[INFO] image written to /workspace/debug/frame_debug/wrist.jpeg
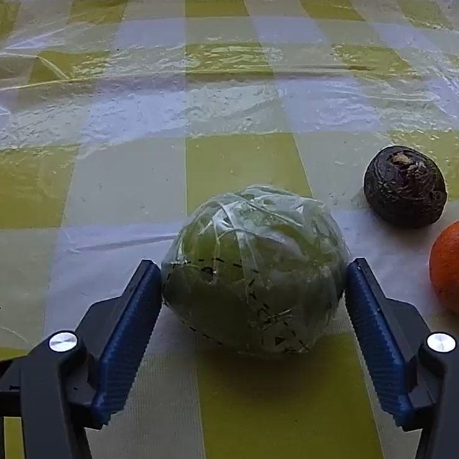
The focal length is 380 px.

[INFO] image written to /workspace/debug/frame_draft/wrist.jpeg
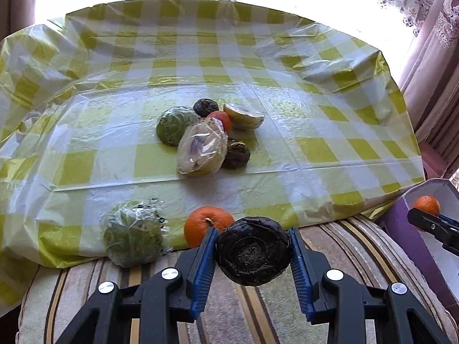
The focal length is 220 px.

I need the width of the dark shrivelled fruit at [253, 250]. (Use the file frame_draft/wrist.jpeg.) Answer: 3.7 cm.
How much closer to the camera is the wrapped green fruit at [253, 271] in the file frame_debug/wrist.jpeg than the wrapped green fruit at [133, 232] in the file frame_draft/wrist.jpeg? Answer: 4.3 cm.
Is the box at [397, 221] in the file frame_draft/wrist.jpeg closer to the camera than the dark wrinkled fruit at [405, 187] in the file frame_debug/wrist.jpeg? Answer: No.
